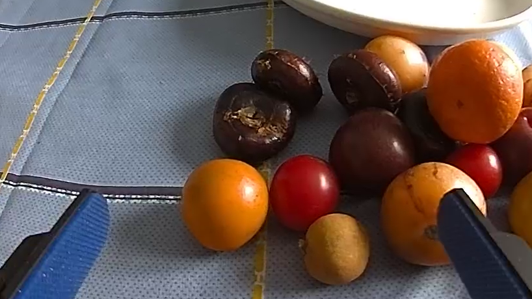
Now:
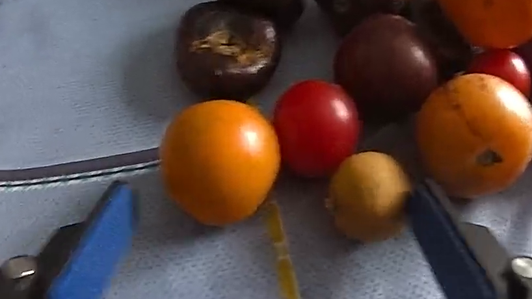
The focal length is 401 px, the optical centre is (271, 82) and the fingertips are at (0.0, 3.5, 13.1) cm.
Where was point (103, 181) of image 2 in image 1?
[140, 204]
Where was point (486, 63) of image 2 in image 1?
[459, 155]
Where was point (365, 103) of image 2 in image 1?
[345, 178]
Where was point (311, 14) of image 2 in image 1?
[329, 101]
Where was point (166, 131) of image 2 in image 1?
[189, 177]
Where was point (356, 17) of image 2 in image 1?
[355, 108]
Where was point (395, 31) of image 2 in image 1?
[375, 124]
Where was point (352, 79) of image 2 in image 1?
[338, 158]
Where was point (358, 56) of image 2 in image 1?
[346, 141]
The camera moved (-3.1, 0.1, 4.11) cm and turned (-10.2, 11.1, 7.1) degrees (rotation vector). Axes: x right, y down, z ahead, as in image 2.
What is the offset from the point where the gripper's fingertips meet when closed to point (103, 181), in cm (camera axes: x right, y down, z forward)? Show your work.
Match in image 1: (140, 204)
Lens distortion: too large to triangulate
Depth ≈ 13.7 cm
Right of the camera ≈ -6.3 cm
Down from the camera ≈ 3.7 cm
Offset = (right, down, depth) − fingertips = (-6.3, 3.7, 13.7) − (0.0, 3.5, 13.1) = (-6.3, 0.2, 0.6) cm
Between the fingers? no
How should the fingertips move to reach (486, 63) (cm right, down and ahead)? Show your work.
Match in image 1: (459, 155)
Lens distortion: large, but it mostly cancels out here
Without the rotation = (459, 155) rotated by (10.2, -11.1, -7.1) degrees = (372, 63)
Parallax in x = 372 − 486 = -114 px
Pixels from centre = 372 − 271 = 101 px
Depth = (focal length × move right − pixels from centre × move ahead) ÷ parallax = (401 × (-3.1) − 101 × 4.11) ÷ (-114) = (-1243.1 − 415.11) ÷ (-114) = -1658.21 ÷ (-114) = 14.5 cm
Right of the camera ≈ 8.6 cm
Down from the camera ≈ -0.8 cm
Offset = (right, down, depth) − fingertips = (8.6, -0.8, 14.5) − (0.0, 3.5, 13.1) = (8.6, -4.3, 1.4) cm
Between the fingers? no
